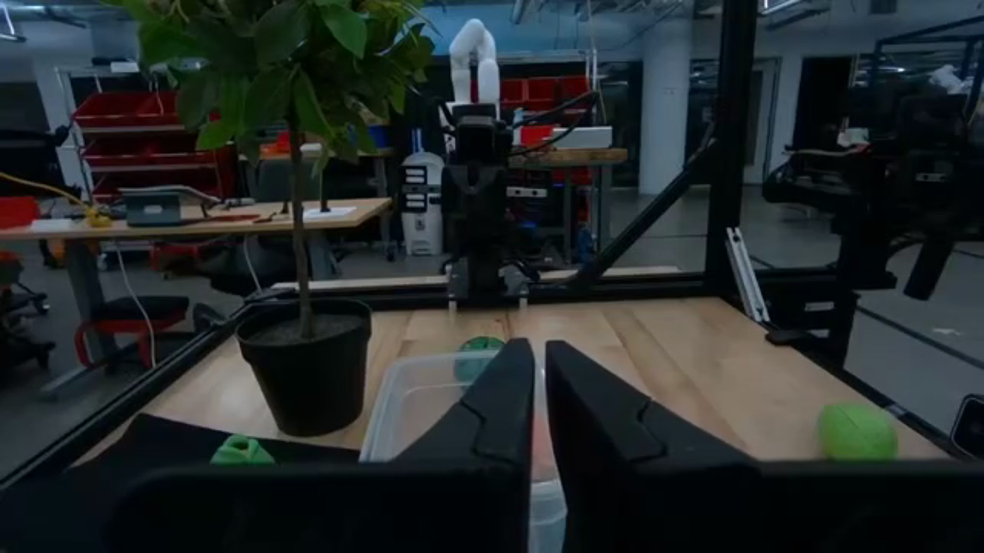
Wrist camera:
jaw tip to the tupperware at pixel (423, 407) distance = 32 cm
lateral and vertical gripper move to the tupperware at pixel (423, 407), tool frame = 7 cm to the left, 18 cm down
